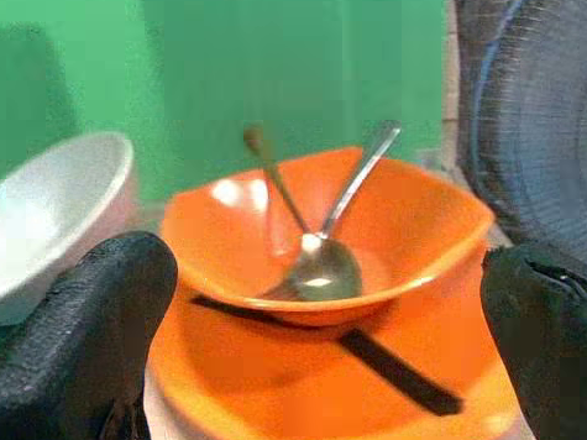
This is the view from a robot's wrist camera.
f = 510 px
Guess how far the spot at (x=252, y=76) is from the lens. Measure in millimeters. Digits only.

430

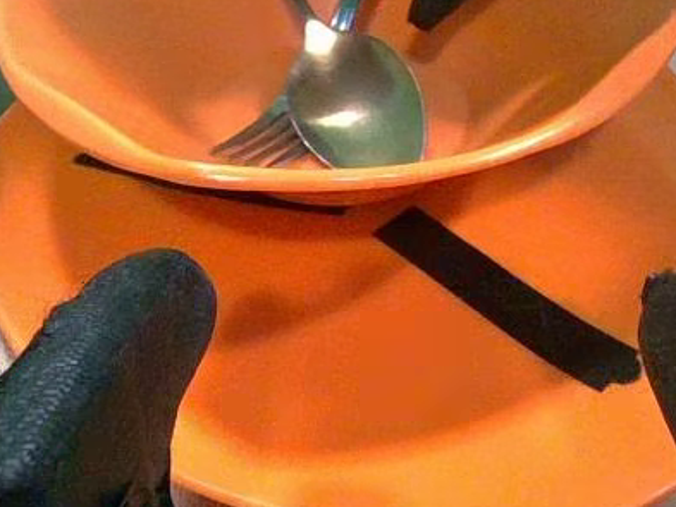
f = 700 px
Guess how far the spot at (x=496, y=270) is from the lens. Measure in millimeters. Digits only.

180

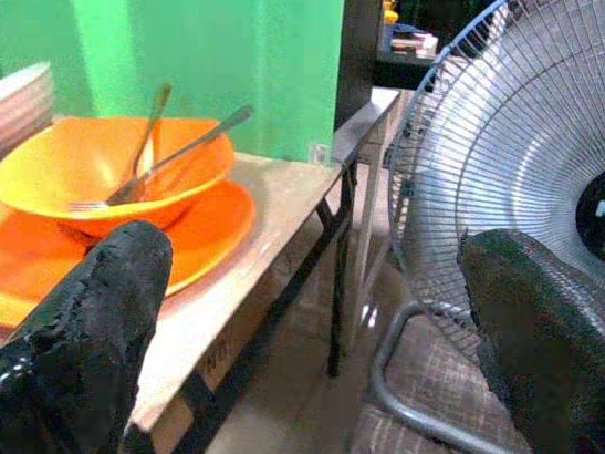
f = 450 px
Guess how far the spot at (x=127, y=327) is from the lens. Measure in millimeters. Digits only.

76

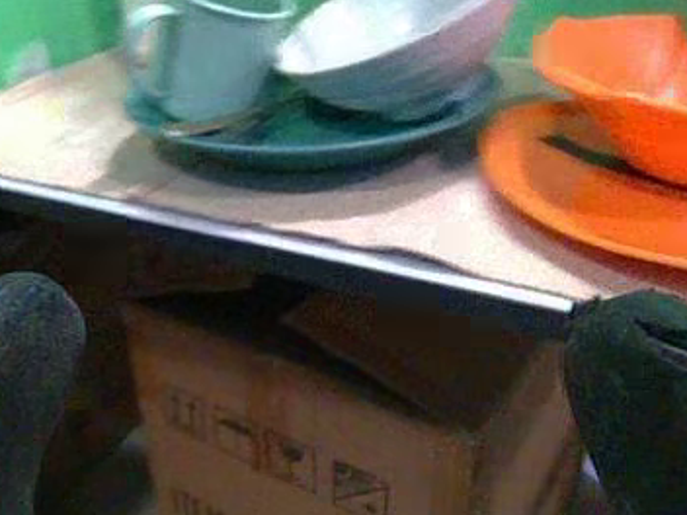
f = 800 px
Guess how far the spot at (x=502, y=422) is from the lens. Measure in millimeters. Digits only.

577

